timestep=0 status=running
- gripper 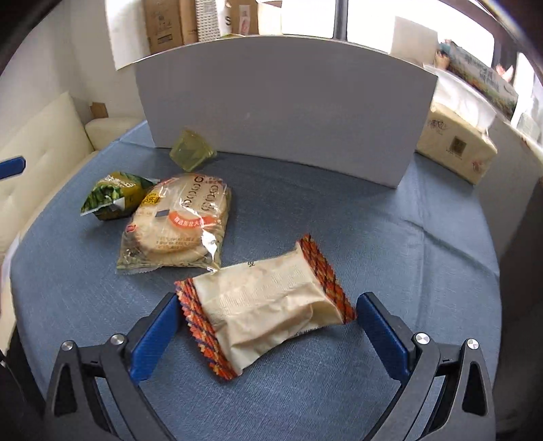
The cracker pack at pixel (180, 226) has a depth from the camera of 123 mm.
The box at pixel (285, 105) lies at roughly 147 mm from the camera.
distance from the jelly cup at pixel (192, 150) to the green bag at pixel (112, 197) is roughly 87 mm
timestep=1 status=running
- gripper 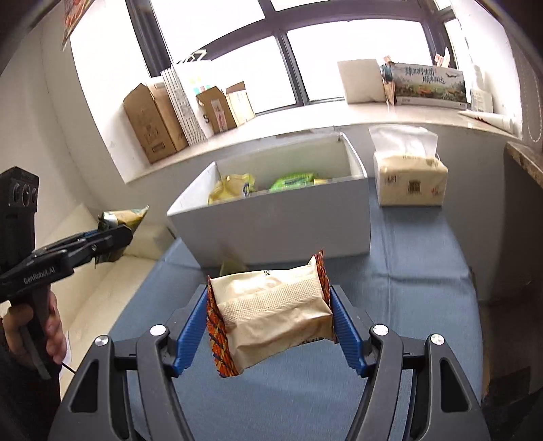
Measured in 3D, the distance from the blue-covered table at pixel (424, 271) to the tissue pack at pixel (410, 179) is 160 mm.
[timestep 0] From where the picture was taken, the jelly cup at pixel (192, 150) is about 178 mm away.
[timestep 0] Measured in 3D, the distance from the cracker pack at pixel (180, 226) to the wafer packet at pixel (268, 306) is 73 mm.
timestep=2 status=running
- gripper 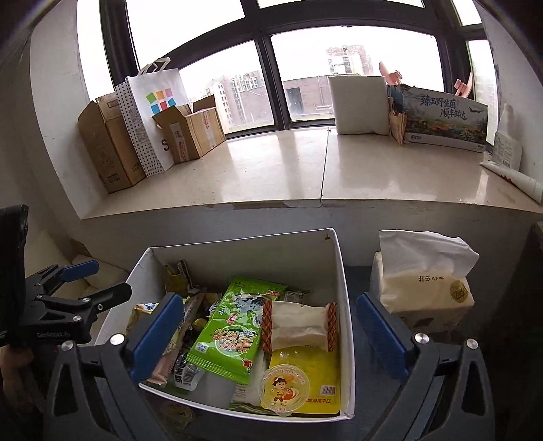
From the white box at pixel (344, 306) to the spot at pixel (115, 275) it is 857 mm.
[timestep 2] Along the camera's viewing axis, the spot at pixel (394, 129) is 424 mm out.
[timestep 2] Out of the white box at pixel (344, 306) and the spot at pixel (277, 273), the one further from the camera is the spot at pixel (277, 273).
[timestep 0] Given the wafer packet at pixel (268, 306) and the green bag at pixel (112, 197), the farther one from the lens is the green bag.
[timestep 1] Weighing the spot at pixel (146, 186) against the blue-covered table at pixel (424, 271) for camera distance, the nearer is the blue-covered table at pixel (424, 271).
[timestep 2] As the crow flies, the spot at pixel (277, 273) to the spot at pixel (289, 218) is 86 mm.
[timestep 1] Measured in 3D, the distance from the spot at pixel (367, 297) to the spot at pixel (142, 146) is 1117 mm.
